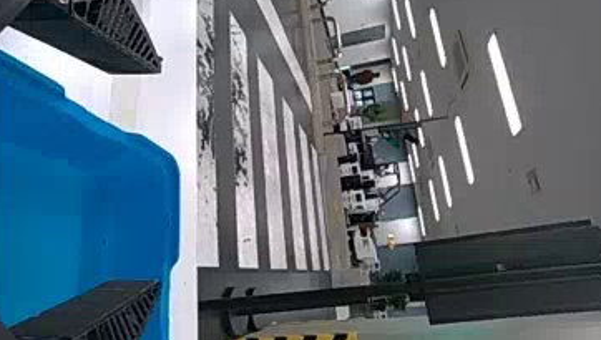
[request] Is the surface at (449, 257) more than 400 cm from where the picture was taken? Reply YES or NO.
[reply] NO
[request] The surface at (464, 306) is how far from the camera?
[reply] Close to 143.1 cm.
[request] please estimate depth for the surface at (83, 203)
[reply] The surface at (83, 203) sits about 36.9 cm away.
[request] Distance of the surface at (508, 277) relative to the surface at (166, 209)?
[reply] I get 142.9 cm.
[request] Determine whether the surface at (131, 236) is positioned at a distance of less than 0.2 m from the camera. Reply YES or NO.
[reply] NO
